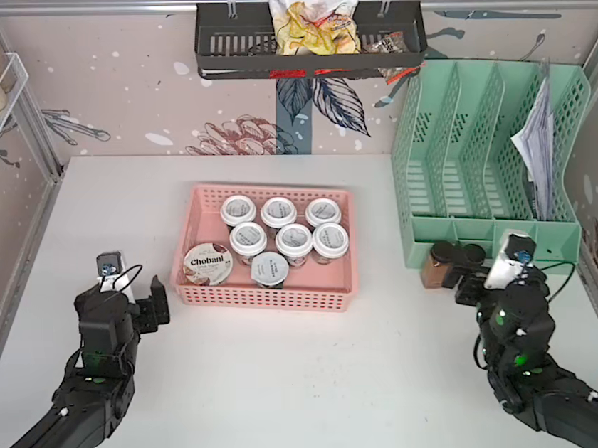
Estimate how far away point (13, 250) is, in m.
1.135
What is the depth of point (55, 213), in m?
1.171
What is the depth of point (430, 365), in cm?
92.3
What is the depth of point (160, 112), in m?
1.183
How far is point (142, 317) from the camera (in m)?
0.804
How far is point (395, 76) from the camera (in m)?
0.911
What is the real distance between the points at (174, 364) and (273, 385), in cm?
17.9
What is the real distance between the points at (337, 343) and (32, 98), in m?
0.826
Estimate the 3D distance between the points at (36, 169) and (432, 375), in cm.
99.2
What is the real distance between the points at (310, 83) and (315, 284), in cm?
44.2
